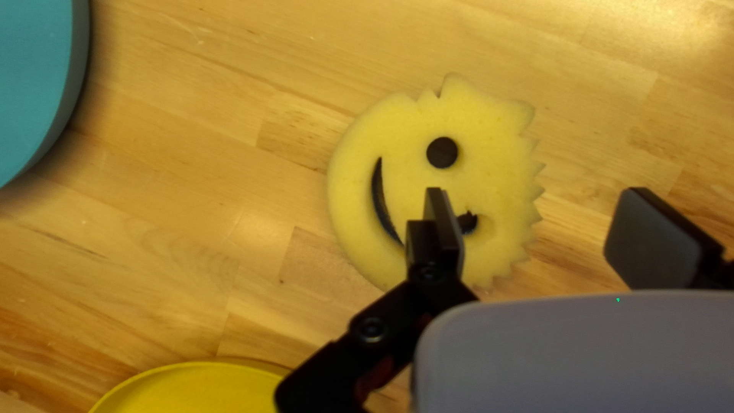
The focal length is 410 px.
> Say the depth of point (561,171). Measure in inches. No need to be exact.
8
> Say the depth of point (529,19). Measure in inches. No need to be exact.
8
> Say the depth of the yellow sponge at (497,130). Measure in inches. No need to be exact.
8
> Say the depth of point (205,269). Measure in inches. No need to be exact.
10
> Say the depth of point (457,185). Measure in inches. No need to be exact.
9
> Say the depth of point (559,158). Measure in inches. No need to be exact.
8
